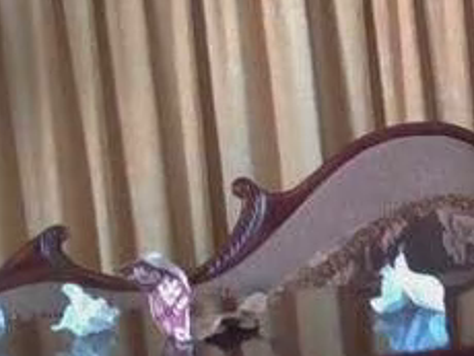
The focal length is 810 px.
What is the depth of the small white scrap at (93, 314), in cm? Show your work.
True size ~ 6.3 cm
Edges: (66, 307), (116, 320)
Size in pixels = sqrt((116 - 66)**2 + (320 - 307)**2) = 52 px
Distance from the camera = focal length * true size / size in pixels = 810 * 6.3 / 52 = 98.1 cm
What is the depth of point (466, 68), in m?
2.958
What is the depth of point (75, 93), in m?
2.863
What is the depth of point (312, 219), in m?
2.336
